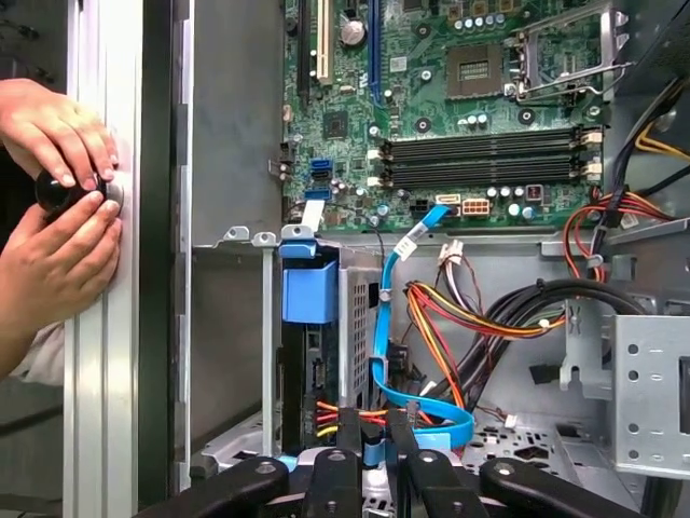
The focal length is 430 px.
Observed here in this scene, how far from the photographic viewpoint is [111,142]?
1.446 ft

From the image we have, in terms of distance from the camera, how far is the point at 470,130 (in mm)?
324

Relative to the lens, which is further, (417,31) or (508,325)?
(417,31)

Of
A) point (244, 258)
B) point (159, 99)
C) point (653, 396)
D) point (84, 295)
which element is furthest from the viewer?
point (84, 295)

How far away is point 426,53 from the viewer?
0.335 metres

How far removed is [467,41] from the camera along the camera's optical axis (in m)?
0.325

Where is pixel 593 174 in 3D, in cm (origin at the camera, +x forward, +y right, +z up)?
(28.7, 16.9, 6.1)

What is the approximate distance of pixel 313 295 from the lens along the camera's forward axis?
8.24 inches

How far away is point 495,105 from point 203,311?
10.09 inches

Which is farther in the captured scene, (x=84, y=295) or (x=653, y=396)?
(x=84, y=295)

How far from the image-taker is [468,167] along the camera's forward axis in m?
0.320

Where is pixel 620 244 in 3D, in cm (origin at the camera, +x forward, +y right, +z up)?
(25.2, 16.5, 1.2)

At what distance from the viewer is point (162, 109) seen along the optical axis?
21.7 cm

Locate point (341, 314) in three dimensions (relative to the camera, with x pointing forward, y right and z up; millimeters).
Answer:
(216, -2, -25)

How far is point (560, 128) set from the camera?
0.985ft

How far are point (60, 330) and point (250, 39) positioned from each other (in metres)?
0.675

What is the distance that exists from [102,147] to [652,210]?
471 mm

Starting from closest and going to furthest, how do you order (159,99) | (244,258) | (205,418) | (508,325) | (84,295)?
(159,99) < (205,418) < (508,325) < (244,258) < (84,295)

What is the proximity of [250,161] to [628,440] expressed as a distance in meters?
0.286

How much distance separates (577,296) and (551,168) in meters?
0.099

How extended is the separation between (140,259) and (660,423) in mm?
242

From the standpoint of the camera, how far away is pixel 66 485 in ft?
1.496

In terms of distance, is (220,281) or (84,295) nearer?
(220,281)
